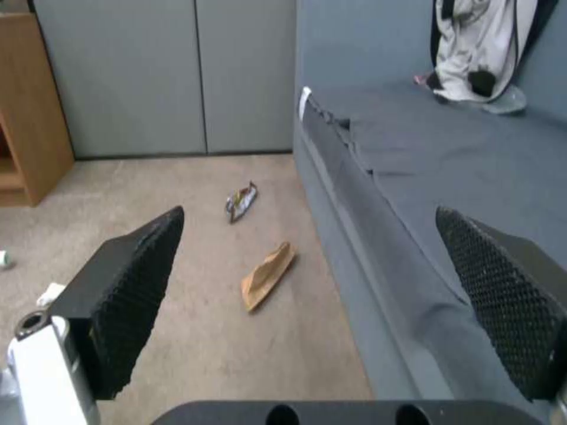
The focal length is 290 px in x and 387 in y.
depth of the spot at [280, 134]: 1359 mm
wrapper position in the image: [240, 202]
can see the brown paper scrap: yes
